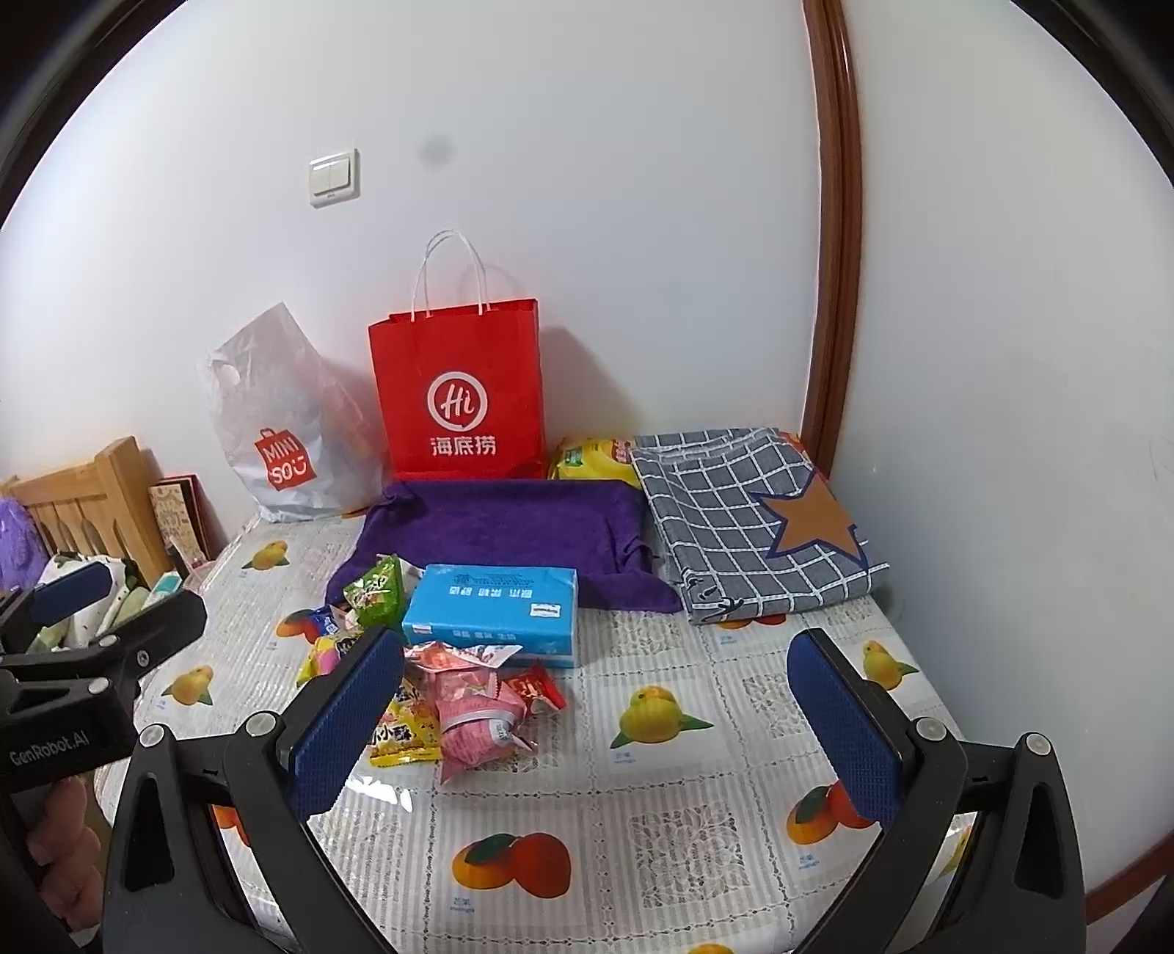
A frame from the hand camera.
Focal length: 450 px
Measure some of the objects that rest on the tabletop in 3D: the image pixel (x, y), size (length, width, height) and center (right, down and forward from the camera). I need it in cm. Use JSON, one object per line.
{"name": "pink snack package", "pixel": [479, 713], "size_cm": [9.1, 7.7, 6.0], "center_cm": [-8.6, 18.4, 30.8]}

